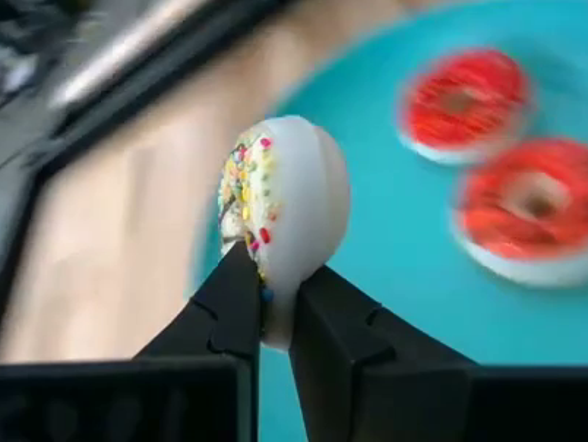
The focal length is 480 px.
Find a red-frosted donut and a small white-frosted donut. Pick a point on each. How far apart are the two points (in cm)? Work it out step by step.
Red-frosted donut: at (468, 98), depth ~ 17.5 cm
Small white-frosted donut: at (283, 199), depth ~ 8.7 cm
Difference across the image ~ 8.6 cm
Depth difference = 17.5 - 8.7 = 8.8 cm
Total distance = sqrt(difference across the image**2 + depth difference**2) = sqrt(8.6**2 + 8.8**2) = 12.3 cm
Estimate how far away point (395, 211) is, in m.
0.193
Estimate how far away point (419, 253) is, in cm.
17.8
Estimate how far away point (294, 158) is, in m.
0.090
